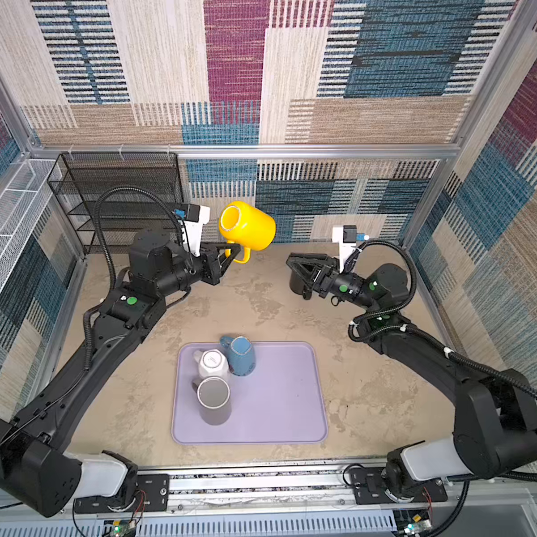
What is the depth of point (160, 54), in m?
0.781
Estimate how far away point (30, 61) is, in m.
0.792
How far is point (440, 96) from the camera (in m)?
0.871
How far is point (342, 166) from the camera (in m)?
1.042
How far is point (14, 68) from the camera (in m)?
0.802
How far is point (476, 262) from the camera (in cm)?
92.1
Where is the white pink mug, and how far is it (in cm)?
(213, 362), 83.2 cm
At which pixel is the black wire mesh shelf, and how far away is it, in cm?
(103, 197), 53.9 cm
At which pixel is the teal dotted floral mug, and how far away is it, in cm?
(240, 351), 85.3 cm
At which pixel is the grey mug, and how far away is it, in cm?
(213, 393), 78.0 cm
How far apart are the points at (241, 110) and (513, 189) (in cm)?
67.9
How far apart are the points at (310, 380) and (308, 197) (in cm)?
58.6
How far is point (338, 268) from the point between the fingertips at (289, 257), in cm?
10.5
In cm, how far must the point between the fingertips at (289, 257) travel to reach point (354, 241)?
13.5
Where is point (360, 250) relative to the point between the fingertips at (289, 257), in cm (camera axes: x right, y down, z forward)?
13.1, -1.2, -5.5
